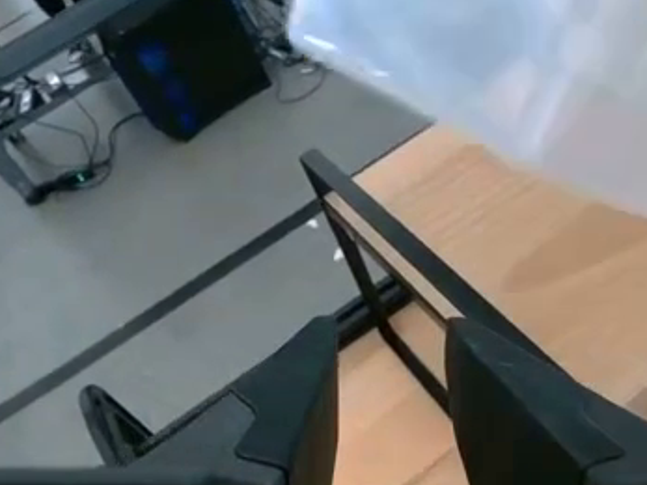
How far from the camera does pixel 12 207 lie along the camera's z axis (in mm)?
2638

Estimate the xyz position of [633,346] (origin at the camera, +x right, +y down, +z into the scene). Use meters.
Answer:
(0.121, 0.041, 0.232)

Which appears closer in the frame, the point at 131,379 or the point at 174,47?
the point at 131,379

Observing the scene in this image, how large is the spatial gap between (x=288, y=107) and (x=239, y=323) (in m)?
1.017

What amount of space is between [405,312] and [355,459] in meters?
0.118

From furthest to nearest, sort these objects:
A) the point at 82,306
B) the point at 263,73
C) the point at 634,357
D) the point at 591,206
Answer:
the point at 263,73
the point at 82,306
the point at 591,206
the point at 634,357

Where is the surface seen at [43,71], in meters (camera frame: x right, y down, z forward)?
(-1.222, -0.747, 2.664)

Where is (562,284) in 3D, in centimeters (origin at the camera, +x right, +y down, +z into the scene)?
(10.5, 1.8, 26.2)

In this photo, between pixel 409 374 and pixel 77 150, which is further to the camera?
pixel 77 150

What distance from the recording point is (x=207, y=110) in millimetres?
2437

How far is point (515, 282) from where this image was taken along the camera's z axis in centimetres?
27.1

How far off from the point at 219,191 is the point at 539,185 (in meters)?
1.925

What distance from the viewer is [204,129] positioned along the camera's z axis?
246.8 centimetres

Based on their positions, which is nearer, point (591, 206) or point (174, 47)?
point (591, 206)

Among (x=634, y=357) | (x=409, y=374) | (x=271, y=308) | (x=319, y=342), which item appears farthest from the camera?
(x=271, y=308)

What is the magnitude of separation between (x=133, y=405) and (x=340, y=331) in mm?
1357

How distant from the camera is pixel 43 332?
1989 millimetres

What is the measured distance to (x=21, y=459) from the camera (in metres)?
1.660

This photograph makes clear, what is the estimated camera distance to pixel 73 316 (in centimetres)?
199.1

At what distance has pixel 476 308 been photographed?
0.229 m

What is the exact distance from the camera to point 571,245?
0.274 meters

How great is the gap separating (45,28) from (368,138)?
127.7 cm
